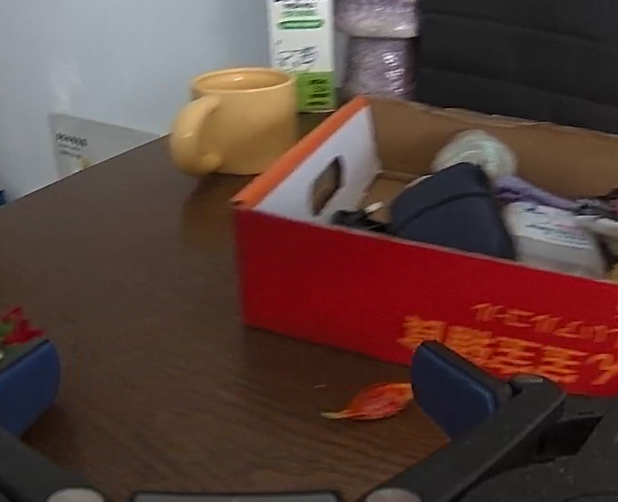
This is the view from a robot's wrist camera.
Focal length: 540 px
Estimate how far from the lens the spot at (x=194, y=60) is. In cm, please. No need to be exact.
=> Around 90 centimetres
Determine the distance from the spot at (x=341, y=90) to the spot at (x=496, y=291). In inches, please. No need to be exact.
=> Around 20 inches
